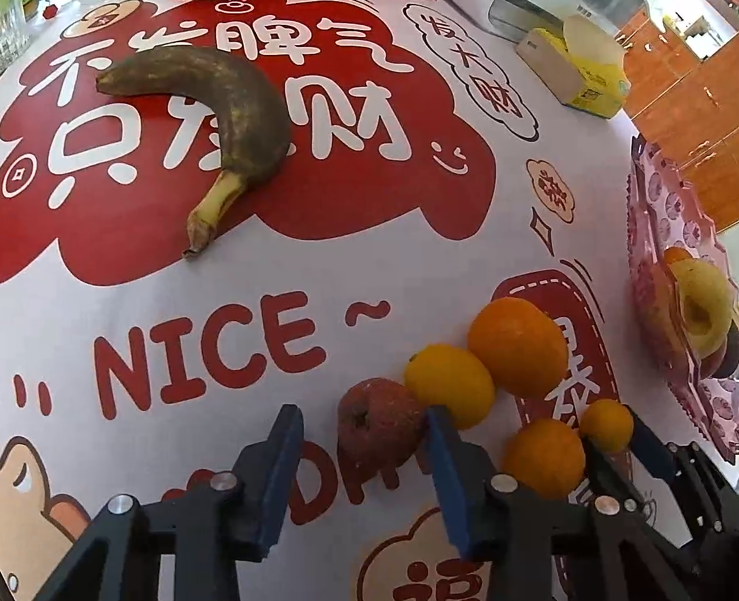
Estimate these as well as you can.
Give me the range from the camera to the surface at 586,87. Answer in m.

Roughly 0.281 m from the viewpoint.

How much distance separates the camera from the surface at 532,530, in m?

Maybe 0.057 m.

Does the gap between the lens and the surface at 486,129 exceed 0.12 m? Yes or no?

yes

